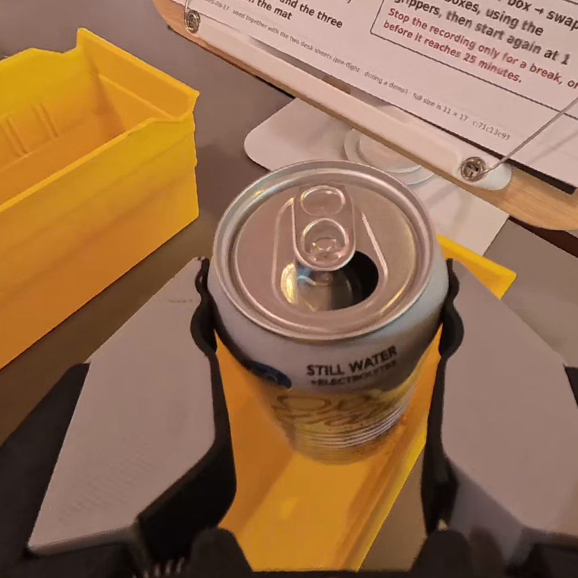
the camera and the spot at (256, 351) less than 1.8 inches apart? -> no
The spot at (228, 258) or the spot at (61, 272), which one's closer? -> the spot at (228, 258)
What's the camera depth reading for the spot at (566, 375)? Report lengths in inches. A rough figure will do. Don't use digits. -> three inches
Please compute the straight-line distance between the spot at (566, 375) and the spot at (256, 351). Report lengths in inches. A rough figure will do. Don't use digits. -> three inches
